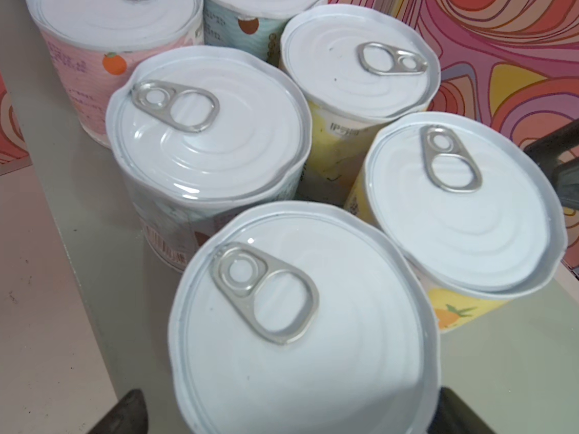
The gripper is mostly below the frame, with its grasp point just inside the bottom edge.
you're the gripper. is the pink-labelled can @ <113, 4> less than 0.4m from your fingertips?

Yes.

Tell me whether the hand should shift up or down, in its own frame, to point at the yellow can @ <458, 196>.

For pointing at the yellow can @ <458, 196>, the required vertical shift in gripper coordinates is up.

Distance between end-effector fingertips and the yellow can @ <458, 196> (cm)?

Estimated at 9.3cm.

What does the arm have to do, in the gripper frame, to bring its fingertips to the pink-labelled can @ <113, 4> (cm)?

It's 7.6cm to the left, 9.8cm up and 11.9cm forward in the gripper's frame.

